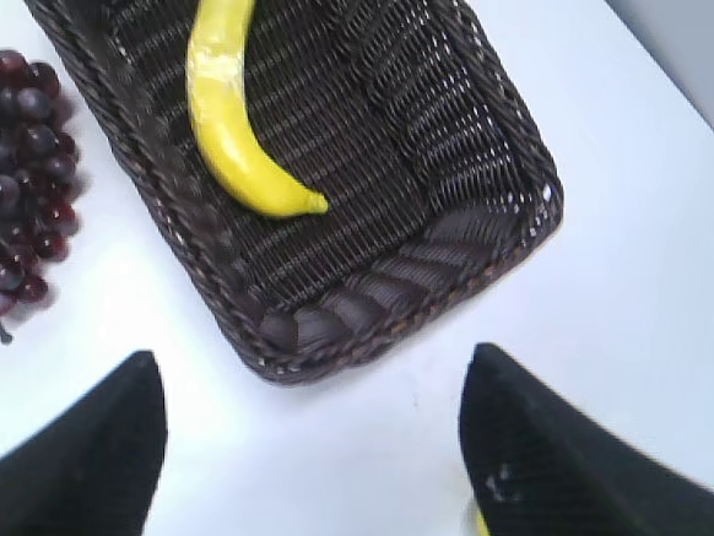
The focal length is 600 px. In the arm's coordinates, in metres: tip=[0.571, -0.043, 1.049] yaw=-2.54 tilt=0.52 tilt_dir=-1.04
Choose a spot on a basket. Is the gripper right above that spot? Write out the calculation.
Basket: pixel (385, 101)
Going straight down, the gripper lands at: (299, 360)
Gap right in the picture ≈ 0.058 m
Gap up in the picture ≈ 0.157 m
Picture right, in the arm's axes = (cos(yaw), sin(yaw)) = (cos(-2.54), sin(-2.54)) = (-0.824, -0.566)
Picture up, in the arm's axes = (-sin(yaw), cos(yaw)) = (0.566, -0.824)
Move = gap right · picture right + gap up · picture up = 0.058 · (-0.824, -0.566) + 0.157 · (0.566, -0.824) = (0.041, -0.162) m
Target = tip + move = (0.571, -0.043) + (0.041, -0.162) = (0.612, -0.205) m
Distance to move = √(0.041² + (-0.162)²) = 0.167 m
Lined up (within 0.02 m)? 0.167 ≥ 0.02, so no
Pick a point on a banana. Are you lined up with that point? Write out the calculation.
Banana: pixel (230, 147)
Going straight down, the gripper lands at: (299, 360)
Gap right in the picture ≈ -0.036 m
Gap up in the picture ≈ 0.117 m
Picture right, in the arm's axes = (cos(yaw), sin(yaw)) = (cos(-2.54), sin(-2.54)) = (-0.824, -0.566)
Picture up, in the arm's axes = (-sin(yaw), cos(yaw)) = (0.566, -0.824)
Move = gap right · picture right + gap up · picture up = -0.036 · (-0.824, -0.566) + 0.117 · (0.566, -0.824) = (0.096, -0.076) m
Target = tip + move = (0.571, -0.043) + (0.096, -0.076) = (0.667, -0.119) m
Distance to move = √(0.096² + (-0.076)²) = 0.122 m
Lined up (within 0.02 m)? 0.122 ≥ 0.02, so no
